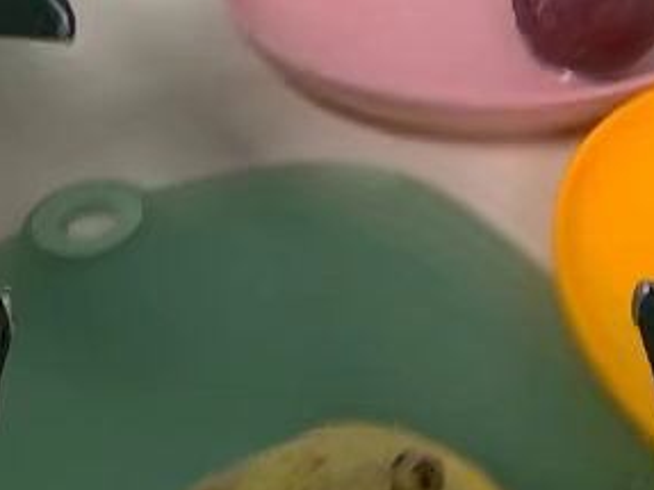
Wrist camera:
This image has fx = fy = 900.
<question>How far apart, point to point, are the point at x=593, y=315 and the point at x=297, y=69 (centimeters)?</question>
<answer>13.5</answer>
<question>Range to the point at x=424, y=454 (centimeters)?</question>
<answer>11.0</answer>
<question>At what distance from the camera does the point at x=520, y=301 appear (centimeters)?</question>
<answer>23.5</answer>
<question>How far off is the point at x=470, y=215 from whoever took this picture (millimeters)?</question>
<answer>261</answer>
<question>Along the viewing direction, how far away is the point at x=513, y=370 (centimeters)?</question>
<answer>21.9</answer>
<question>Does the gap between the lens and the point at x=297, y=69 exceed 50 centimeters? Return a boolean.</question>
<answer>False</answer>
